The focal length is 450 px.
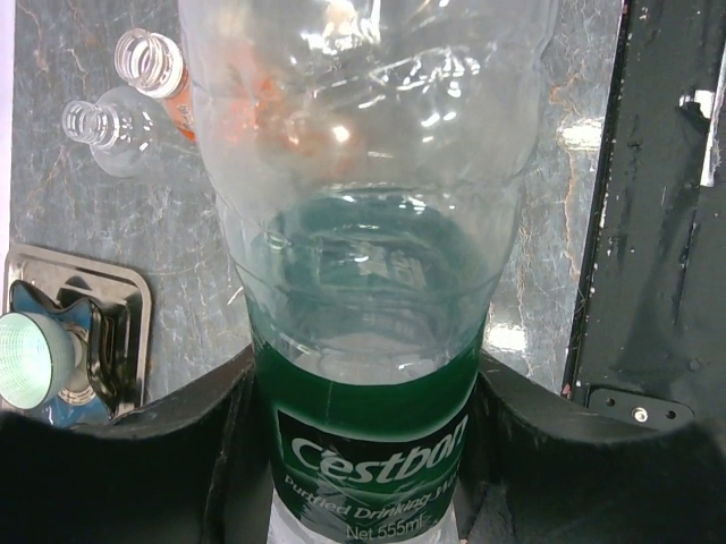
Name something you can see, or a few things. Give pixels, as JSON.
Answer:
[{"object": "clear bottle", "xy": [363, 283]}]

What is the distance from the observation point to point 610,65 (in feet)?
1.090

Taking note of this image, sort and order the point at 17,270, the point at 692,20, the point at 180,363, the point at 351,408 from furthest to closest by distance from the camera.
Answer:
the point at 17,270 > the point at 180,363 > the point at 692,20 > the point at 351,408

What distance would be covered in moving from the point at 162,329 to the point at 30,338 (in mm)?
154

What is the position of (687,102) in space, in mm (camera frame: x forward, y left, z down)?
(314, -228, -123)

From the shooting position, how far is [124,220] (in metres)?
0.517

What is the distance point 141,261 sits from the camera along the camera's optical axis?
0.511 meters

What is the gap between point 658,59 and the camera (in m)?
0.320

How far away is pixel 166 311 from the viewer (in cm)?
50.2

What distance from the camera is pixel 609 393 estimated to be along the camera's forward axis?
0.341 meters

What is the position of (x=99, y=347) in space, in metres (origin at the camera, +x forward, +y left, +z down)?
(0.513, 0.315, 0.086)

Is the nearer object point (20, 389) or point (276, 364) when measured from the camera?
point (276, 364)

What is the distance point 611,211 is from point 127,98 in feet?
1.217

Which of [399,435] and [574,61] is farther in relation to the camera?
[574,61]

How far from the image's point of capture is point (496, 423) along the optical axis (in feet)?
0.228

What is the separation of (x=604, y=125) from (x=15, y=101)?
2.273ft

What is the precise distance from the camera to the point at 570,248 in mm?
350

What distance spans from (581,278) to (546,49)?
0.599ft
